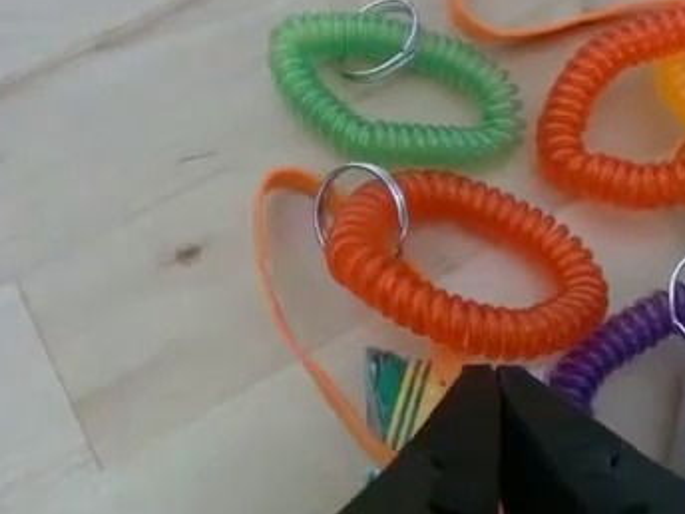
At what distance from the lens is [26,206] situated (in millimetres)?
159

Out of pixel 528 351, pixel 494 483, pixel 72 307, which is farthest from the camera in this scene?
pixel 72 307

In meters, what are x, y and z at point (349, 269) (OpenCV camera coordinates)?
(0.002, 0.003, 0.134)

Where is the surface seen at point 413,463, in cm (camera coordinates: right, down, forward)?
(0.8, 2.2, 6.9)

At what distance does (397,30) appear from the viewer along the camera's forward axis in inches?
6.07

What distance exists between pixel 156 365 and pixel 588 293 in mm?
93

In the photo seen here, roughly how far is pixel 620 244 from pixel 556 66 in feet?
0.155

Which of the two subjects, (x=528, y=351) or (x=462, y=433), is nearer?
(x=462, y=433)

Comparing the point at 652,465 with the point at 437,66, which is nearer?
the point at 652,465

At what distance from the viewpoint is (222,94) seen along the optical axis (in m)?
0.162

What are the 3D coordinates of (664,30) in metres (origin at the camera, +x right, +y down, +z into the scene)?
(0.072, -0.051, 0.136)

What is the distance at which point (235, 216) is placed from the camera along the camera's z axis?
0.153 meters

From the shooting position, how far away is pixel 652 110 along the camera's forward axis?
0.480 ft

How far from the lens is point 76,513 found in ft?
0.453

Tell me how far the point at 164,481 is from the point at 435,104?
103 mm

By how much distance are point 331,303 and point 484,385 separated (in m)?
0.057

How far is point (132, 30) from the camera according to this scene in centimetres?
16.9

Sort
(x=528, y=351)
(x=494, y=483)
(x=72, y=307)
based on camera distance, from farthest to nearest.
(x=72, y=307) → (x=528, y=351) → (x=494, y=483)

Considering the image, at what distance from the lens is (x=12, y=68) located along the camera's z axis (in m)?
0.170

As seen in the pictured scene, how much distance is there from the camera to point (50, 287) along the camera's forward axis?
152 millimetres

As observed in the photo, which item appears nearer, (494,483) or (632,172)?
(494,483)

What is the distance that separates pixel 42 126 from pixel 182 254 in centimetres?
4.8

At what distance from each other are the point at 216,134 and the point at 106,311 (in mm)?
47
